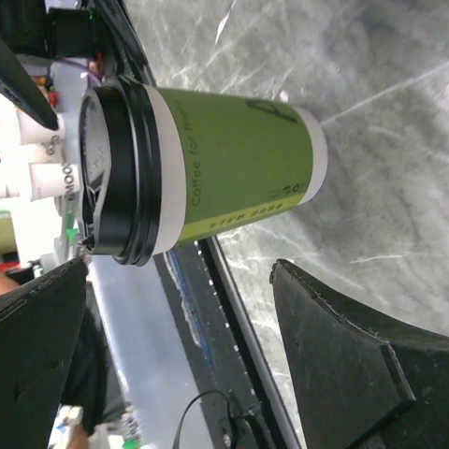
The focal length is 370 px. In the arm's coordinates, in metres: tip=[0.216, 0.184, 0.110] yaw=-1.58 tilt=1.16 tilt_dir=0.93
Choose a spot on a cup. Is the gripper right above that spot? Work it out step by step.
Cup: at (183, 167)
Going straight down, the gripper lands at: (353, 230)
Offset right in the image: about -0.009 m
Offset up in the image: about 0.039 m
Image right, in the arm's axes = (cos(yaw), sin(yaw)) = (cos(-1.58), sin(-1.58)) = (-0.009, -1.000)
Image up, in the arm's axes = (-sin(yaw), cos(yaw)) = (1.000, -0.009)
Move = offset right * image right + offset up * image up = -0.009 * (-0.009, -1.000) + 0.039 * (1.000, -0.009) = (0.039, 0.009) m
Goal = tip + move = (0.216, 0.184) + (0.039, 0.009) = (0.255, 0.193) m
Distance to move = sqrt(0.039^2 + 0.009^2) = 0.040 m
Lined up (within 0.02 m)? 0.040 >= 0.02, so no
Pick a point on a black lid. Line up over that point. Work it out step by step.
Black lid: at (120, 145)
Going straight down, the gripper lands at: (353, 230)
Offset right in the image: about -0.016 m
Offset up in the image: about 0.048 m
Image right, in the arm's axes = (cos(yaw), sin(yaw)) = (cos(-1.58), sin(-1.58)) = (-0.009, -1.000)
Image up, in the arm's axes = (-sin(yaw), cos(yaw)) = (1.000, -0.009)
Move = offset right * image right + offset up * image up = -0.016 * (-0.009, -1.000) + 0.048 * (1.000, -0.009) = (0.048, 0.016) m
Goal = tip + move = (0.216, 0.184) + (0.048, 0.016) = (0.264, 0.200) m
Distance to move = sqrt(0.048^2 + 0.016^2) = 0.051 m
Lined up already (within 0.02 m)? 0.051 >= 0.02, so no
